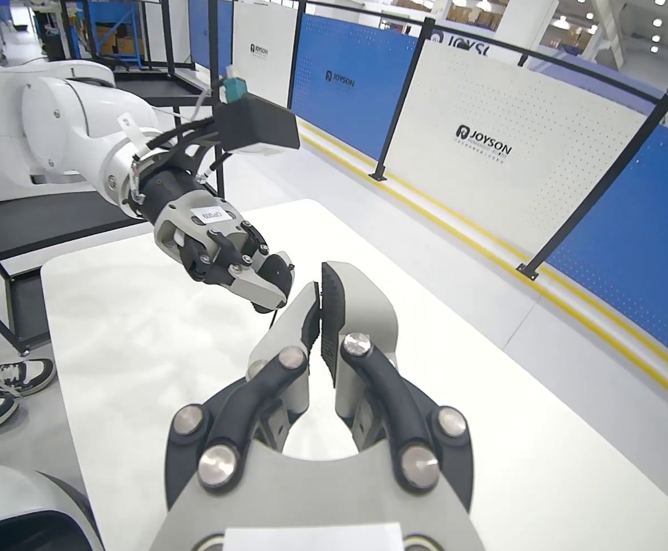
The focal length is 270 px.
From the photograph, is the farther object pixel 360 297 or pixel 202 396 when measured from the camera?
pixel 202 396

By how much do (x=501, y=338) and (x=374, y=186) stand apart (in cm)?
124.4

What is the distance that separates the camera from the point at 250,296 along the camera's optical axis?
0.236 meters

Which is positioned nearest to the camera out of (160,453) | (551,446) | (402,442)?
(402,442)

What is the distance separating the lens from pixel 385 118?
1799 millimetres

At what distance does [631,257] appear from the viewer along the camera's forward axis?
131.5cm

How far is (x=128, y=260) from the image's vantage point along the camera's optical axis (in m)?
0.449

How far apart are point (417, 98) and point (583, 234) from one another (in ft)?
3.946

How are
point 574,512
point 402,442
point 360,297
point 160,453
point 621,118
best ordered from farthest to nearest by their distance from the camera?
point 621,118 > point 574,512 > point 160,453 > point 360,297 > point 402,442

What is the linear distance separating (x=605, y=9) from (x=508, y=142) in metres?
4.097

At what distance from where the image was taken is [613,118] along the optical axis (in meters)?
1.109

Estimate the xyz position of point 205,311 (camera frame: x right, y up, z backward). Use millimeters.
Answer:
(-197, -57, -419)

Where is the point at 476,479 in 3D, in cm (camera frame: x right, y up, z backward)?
(17.6, -25.3, -33.7)

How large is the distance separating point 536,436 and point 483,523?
157mm

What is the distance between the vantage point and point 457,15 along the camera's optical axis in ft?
12.864

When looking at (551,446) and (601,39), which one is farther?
(601,39)

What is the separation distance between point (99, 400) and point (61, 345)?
0.098 m

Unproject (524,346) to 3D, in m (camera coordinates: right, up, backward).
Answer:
(0.969, -0.368, -1.389)

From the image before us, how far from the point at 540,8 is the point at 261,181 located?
4883 millimetres

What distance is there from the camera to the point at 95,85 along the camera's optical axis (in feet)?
0.731

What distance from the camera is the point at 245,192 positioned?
166.0 centimetres

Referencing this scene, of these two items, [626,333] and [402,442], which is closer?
[402,442]

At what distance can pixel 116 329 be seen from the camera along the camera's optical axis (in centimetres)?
36.4
